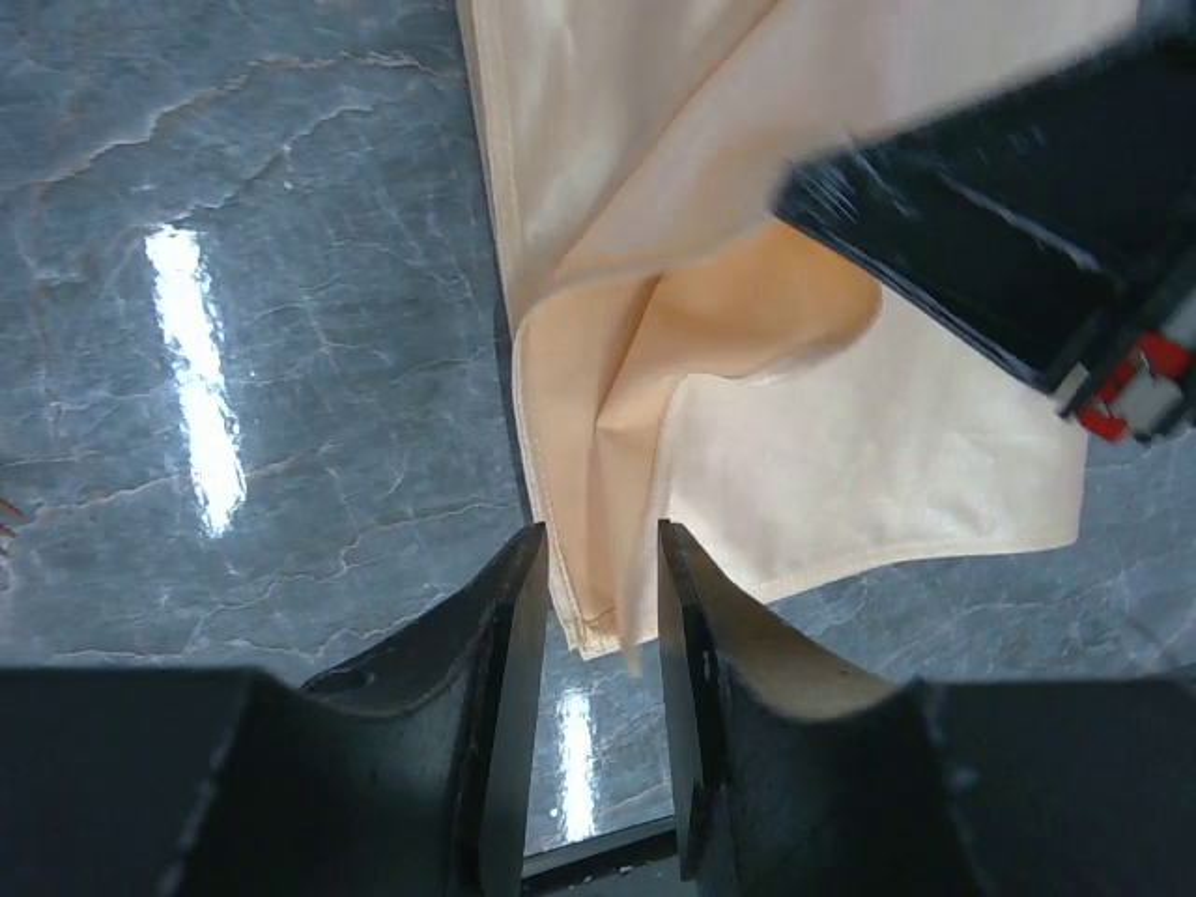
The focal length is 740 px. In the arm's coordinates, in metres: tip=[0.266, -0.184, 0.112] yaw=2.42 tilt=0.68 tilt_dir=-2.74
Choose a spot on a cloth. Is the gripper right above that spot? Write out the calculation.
Cloth: at (729, 421)
Where the gripper would land: (500, 426)
Error right in the picture ≈ 0.085 m
Error up in the picture ≈ -0.005 m
Picture right, in the arm's axes = (cos(yaw), sin(yaw)) = (cos(2.42), sin(2.42)) = (-0.751, 0.661)
Picture up, in the arm's axes = (-sin(yaw), cos(yaw)) = (-0.661, -0.751)
Move = error right · picture right + error up · picture up = 0.085 · (-0.751, 0.661) + (-0.005) · (-0.661, -0.751) = (-0.061, 0.060) m
New position = tip + move = (0.266, -0.184) + (-0.061, 0.060) = (0.205, -0.124) m
Distance to move = √((-0.061)² + 0.060²) = 0.086 m
Lined up (within 0.02 m)? 0.086 ≥ 0.02, so no
